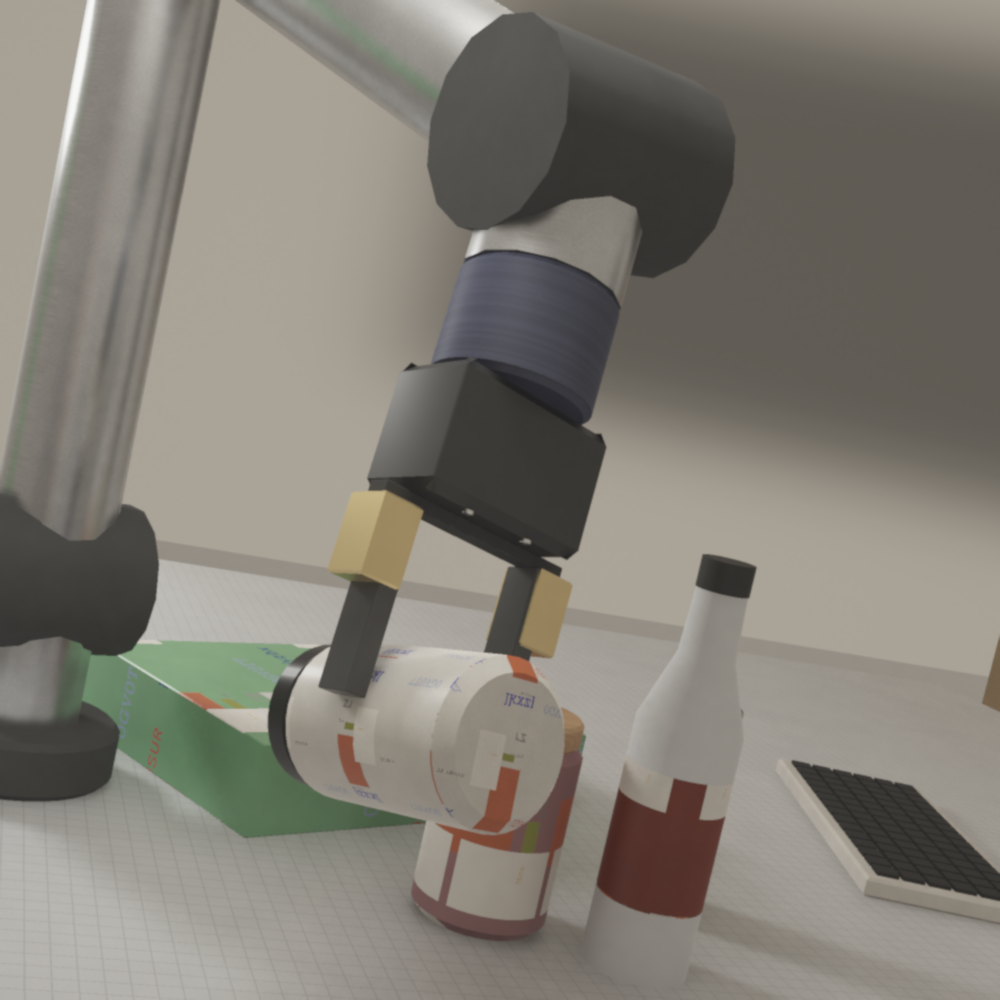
The straight-line distance between the jar @ column 425, row 736 and the bottle @ column 673, row 794 is 275mm.
Between the keyboard @ column 895, row 841 and pixel column 125, row 232, the distance is 718mm.
The range from the camera to the bottle @ column 673, row 794 is 779mm.
How much farther the keyboard @ column 895, row 841 is than the jar @ column 425, row 736 from the camera: 583mm.
In camera coordinates, pixel column 638, row 873 has a depth of 786mm.
The camera depth at pixel column 478, row 440 is 597mm.
Pixel column 677, row 796 lies at roughly 779mm from the camera.
